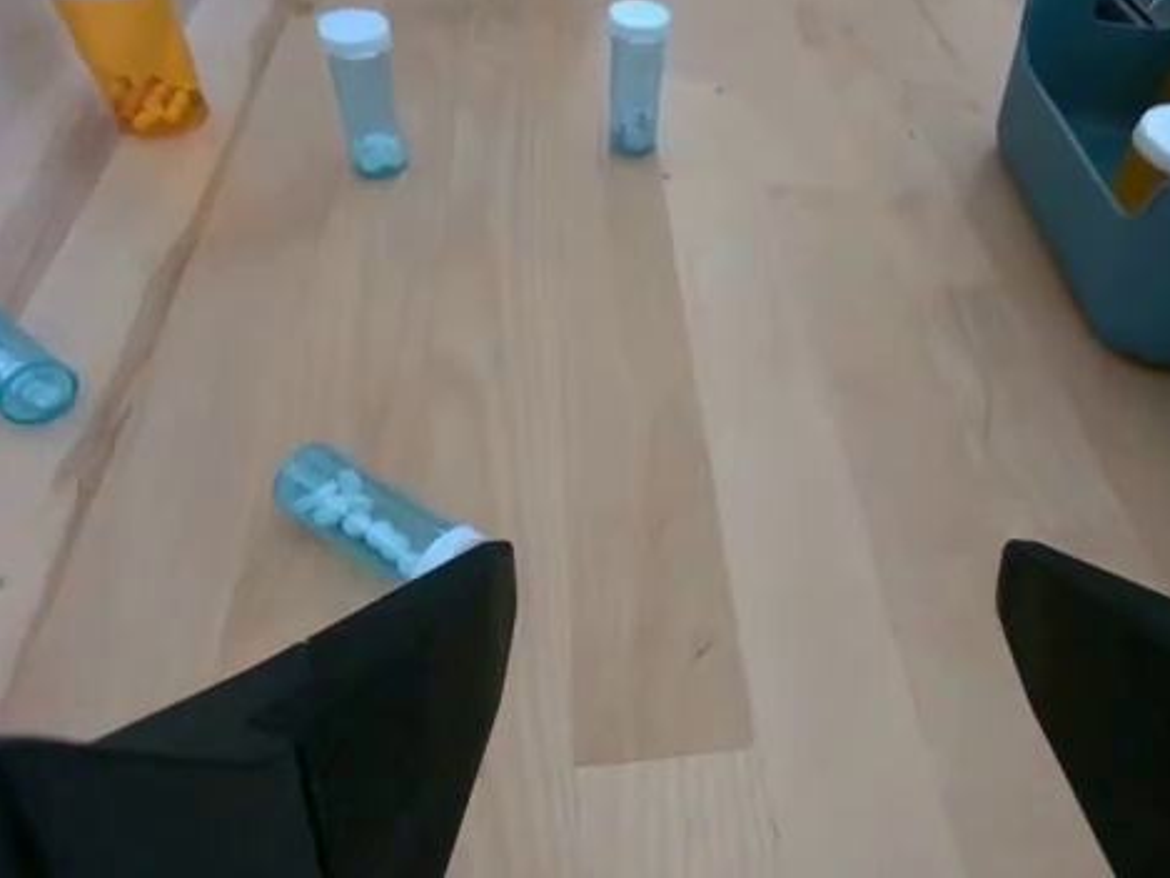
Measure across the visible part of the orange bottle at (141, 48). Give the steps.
Physical span ≈ 3.9 cm
Endpoints: (88, 66), (183, 35)
Span in the image = sqrt((183 - 88)^2 + (66 - 35)^2) = 100 px
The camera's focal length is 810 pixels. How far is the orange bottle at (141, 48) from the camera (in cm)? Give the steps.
Depth = focal length * physical span / span in the image = 810 * 3.9 / 100 = 31.6 cm
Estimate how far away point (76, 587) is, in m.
0.221
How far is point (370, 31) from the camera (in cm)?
30.5
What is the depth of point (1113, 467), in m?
0.286
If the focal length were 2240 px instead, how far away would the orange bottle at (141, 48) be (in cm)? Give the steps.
Depth = focal length * physical span / span in the image = 2240 * 3.9 / 100 = 87.4 cm
